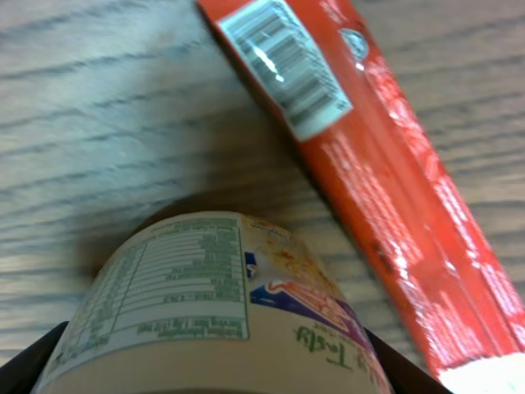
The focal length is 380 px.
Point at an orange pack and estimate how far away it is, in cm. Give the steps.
Position in the image: (300, 44)
Endpoints: (343, 220), (438, 159)
Span in pixels = √((438 − 343)² + (220 − 159)²) = 113 px
Actual span ≈ 2.8 cm
Depth = focal length × actual span ÷ span in pixels = 380 × 2.8 ÷ 113 = 9.4 cm
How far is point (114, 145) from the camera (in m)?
0.098
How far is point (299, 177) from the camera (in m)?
0.103
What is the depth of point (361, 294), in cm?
11.2
